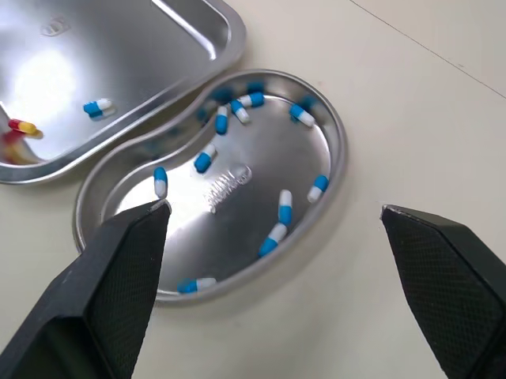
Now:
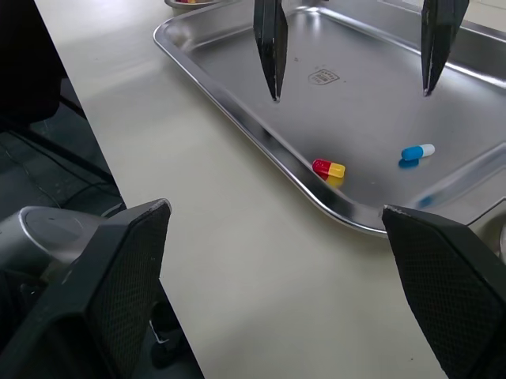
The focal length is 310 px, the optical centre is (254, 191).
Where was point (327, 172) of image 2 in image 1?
[19, 129]
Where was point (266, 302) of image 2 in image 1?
out of view
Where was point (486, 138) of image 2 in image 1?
[161, 88]
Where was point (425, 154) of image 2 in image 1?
[102, 107]
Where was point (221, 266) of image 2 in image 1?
out of view
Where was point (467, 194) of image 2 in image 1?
[83, 146]
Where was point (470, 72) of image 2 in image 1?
[181, 19]
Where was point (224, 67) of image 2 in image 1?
out of view
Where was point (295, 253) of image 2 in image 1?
out of view
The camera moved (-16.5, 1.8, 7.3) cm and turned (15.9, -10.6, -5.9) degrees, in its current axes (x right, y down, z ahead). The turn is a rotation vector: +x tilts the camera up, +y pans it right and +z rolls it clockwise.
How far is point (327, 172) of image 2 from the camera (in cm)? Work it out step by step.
Same point in image 1: (19, 129)
Lens distortion: small
Corrected for the turn = (19, 129) rotated by (-15.9, 10.6, 5.9) degrees = (105, 200)
Disparity in x = 105 - 327 = -222 px
Pixels from centre = 105 - 254 = -149 px
Depth = (focal length * move right - pixels from centre * move ahead) / disparity = (310 * (-16.5) - (-149) * 7.3) / (-222) = (-5115 - (-1087.7)) / (-222) = -4027.3 / (-222) = 18.1 cm
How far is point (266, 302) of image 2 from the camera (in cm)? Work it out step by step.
Same point in image 1: out of view, so can't triangulate
Depth by eye: about 13.9 cm
